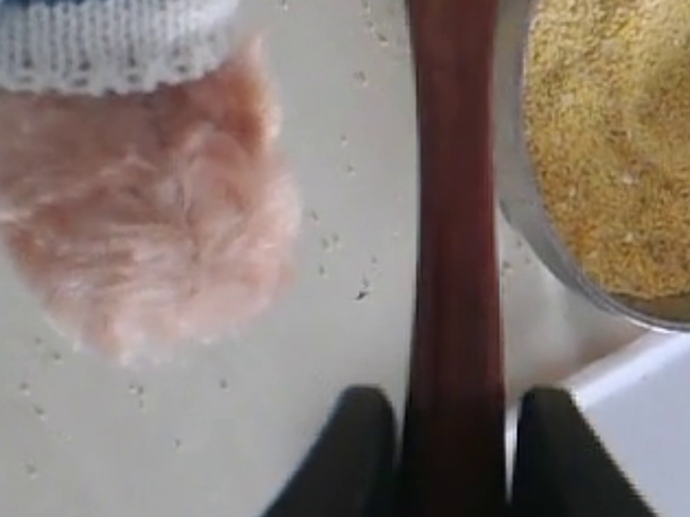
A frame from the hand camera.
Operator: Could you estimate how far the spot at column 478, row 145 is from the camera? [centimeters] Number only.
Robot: 10.7
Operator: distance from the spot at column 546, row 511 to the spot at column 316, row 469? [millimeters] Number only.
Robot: 21
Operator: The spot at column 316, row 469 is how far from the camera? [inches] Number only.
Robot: 3.9
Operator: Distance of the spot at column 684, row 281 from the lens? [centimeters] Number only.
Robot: 33.8
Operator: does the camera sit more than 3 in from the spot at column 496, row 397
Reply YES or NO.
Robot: YES
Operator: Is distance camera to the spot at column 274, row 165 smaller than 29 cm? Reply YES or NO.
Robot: YES
